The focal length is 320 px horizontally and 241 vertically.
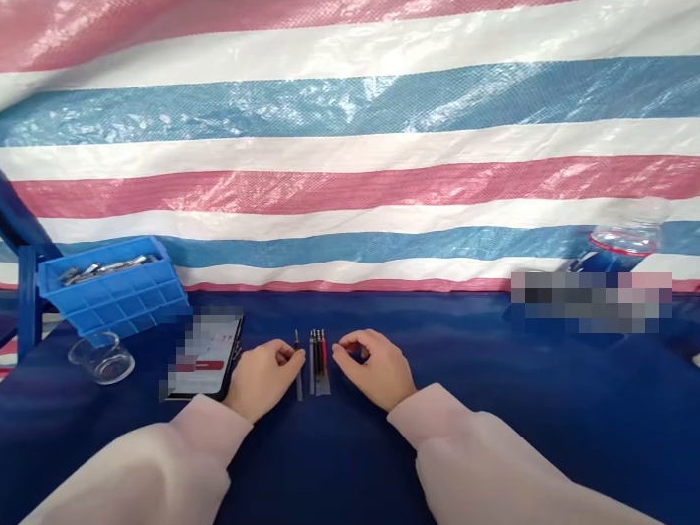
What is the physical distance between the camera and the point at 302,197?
387mm

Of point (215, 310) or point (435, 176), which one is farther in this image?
point (215, 310)

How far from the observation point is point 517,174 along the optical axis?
0.426 m

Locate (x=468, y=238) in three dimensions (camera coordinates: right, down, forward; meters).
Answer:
(0.176, -0.051, 0.513)

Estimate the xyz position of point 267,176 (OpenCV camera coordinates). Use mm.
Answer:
(-103, -143, 378)

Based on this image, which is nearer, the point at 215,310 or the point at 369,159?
the point at 369,159

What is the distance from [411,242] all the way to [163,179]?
0.375 m

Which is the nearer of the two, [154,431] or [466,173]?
[154,431]

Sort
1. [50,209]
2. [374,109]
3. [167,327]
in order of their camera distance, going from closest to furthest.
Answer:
[374,109]
[50,209]
[167,327]

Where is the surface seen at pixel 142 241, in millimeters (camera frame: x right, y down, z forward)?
(-310, -39, 435)

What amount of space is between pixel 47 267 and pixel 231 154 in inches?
12.49

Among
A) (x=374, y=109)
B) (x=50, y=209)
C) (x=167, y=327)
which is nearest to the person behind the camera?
(x=374, y=109)

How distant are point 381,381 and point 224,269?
12.17 inches

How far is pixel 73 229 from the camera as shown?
0.412 metres

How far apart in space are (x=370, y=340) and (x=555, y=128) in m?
0.379

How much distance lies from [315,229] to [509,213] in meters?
0.271

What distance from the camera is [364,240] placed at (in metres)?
0.490

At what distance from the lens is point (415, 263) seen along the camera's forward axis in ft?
1.772

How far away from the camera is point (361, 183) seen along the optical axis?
1.258 feet

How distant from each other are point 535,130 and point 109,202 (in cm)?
53.3

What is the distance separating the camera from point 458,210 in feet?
1.492

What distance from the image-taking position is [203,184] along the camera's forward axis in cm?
38.7

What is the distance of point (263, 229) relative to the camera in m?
0.422
